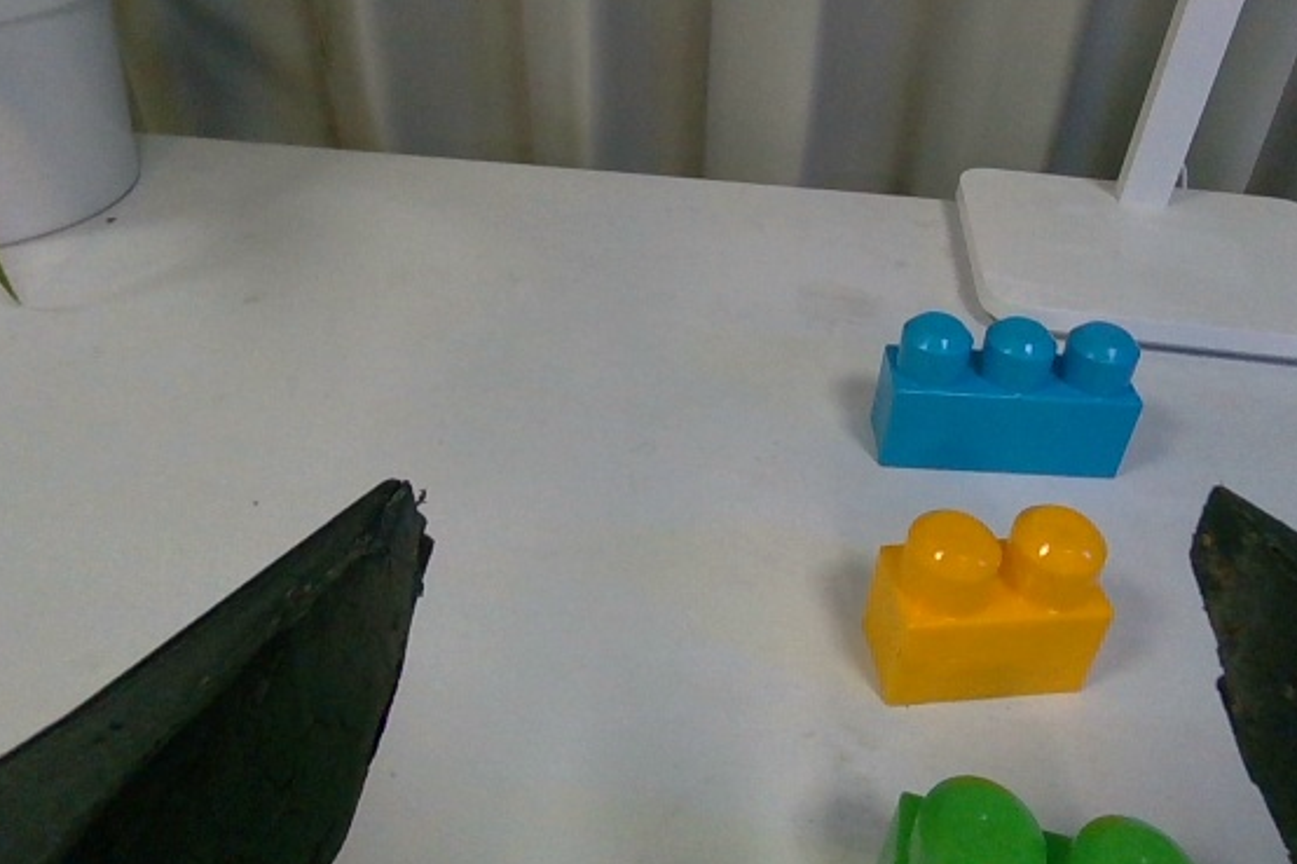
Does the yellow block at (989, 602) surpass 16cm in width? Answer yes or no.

no

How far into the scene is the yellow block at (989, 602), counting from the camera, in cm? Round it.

~27cm

